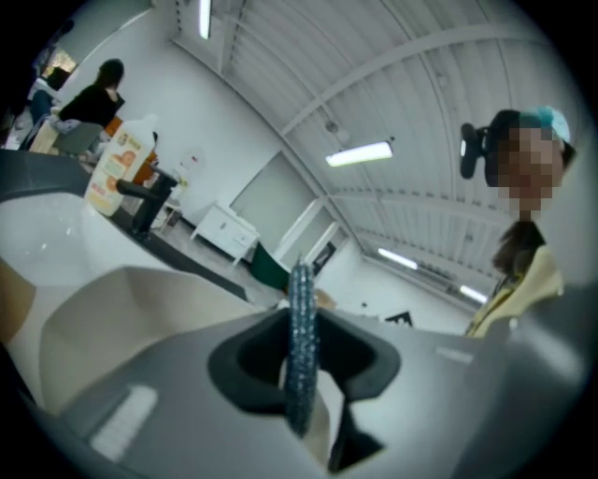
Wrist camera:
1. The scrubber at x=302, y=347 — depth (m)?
0.09 m
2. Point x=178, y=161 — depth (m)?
1.89 m
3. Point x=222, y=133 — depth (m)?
2.15 m
